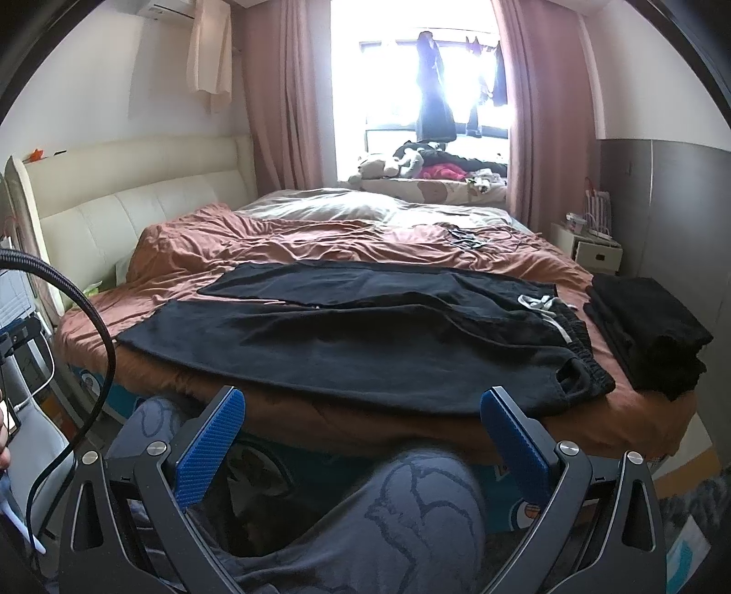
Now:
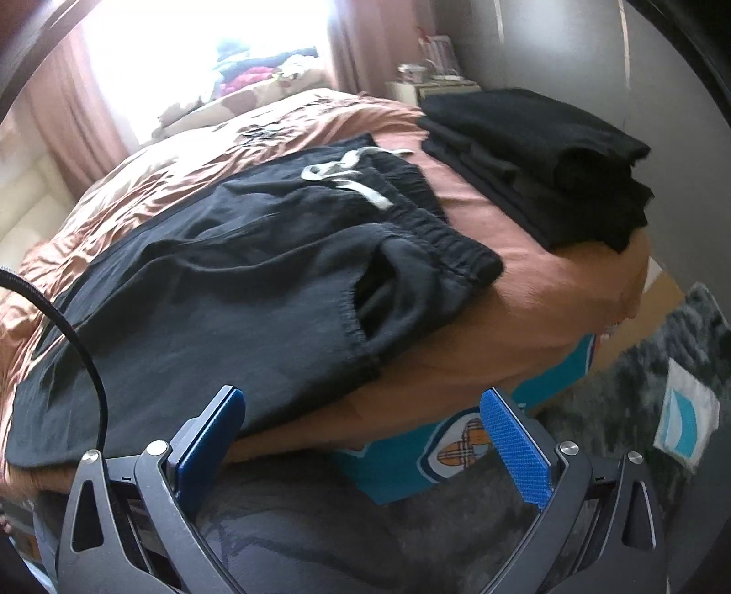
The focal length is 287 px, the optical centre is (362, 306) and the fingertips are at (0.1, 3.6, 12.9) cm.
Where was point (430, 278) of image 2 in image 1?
[589, 380]
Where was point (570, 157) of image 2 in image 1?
[658, 342]
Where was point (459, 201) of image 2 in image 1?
[599, 351]
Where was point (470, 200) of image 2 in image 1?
[604, 352]
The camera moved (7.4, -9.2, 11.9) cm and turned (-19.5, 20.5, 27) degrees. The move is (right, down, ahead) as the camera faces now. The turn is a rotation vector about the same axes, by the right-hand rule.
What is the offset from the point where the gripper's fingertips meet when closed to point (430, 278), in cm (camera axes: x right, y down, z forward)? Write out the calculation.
Match in image 1: (589, 380)
Lens distortion: too large to triangulate
Depth by eye ≈ 17.2 cm
Right of the camera ≈ 4.2 cm
Down from the camera ≈ -1.8 cm
From the fingertips = (right, down, depth) - fingertips = (4.2, -1.8, 17.2) - (0.1, 3.6, 12.9) = (4.1, -5.4, 4.3) cm
Would the fingertips close on that exact spot? no
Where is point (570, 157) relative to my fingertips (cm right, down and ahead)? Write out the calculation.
Match in image 1: (658, 342)
Lens distortion: too large to triangulate
Depth by eye ≈ 16.0 cm
Right of the camera ≈ 16.7 cm
Down from the camera ≈ -11.9 cm
From the fingertips = (right, down, depth) - fingertips = (16.7, -11.9, 16.0) - (0.1, 3.6, 12.9) = (16.6, -15.5, 3.1) cm
Would the fingertips close on that exact spot? no
